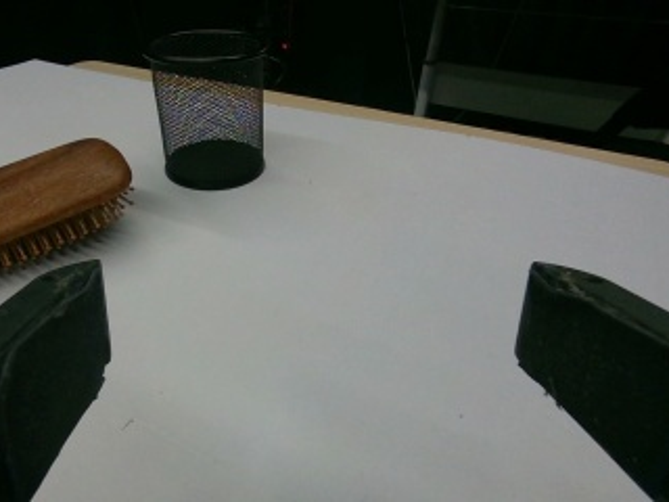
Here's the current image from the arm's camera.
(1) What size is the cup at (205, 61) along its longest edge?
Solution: 13.0cm.
